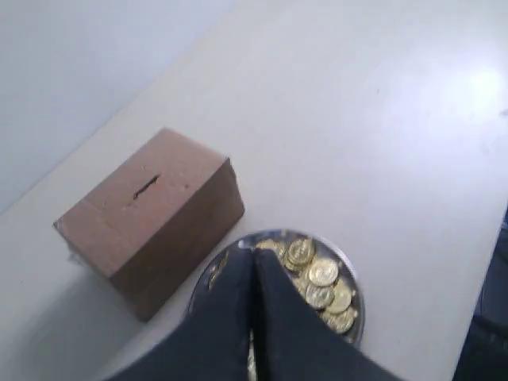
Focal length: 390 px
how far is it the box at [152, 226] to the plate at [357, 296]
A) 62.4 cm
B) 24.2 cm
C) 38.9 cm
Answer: B)
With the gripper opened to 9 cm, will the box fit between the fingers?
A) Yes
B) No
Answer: B)
